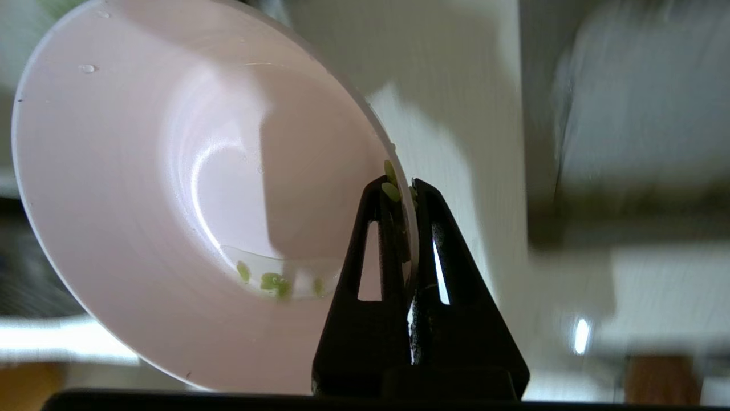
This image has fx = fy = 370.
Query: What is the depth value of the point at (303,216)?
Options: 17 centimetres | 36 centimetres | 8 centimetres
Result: 17 centimetres
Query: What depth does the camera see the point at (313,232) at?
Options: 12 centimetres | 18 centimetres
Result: 18 centimetres
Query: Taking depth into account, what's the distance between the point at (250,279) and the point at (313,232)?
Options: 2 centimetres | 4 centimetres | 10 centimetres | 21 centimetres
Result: 4 centimetres
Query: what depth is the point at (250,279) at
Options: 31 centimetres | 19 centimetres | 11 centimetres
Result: 19 centimetres
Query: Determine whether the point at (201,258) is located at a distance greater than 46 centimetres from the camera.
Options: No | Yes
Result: No
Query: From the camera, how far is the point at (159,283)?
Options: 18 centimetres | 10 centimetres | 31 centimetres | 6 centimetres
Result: 18 centimetres
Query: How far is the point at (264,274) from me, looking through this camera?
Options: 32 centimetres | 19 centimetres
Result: 19 centimetres
